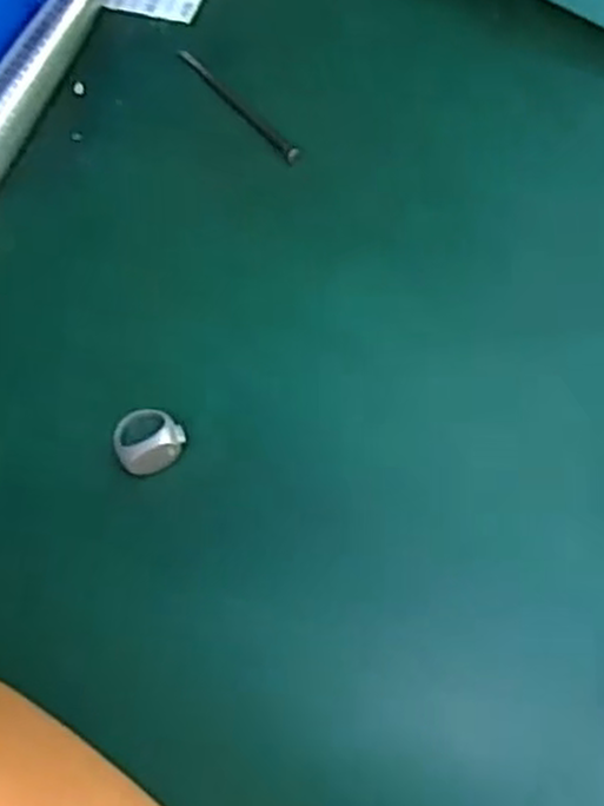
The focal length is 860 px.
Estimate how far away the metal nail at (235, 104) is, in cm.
34.4
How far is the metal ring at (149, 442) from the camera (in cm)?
28.3
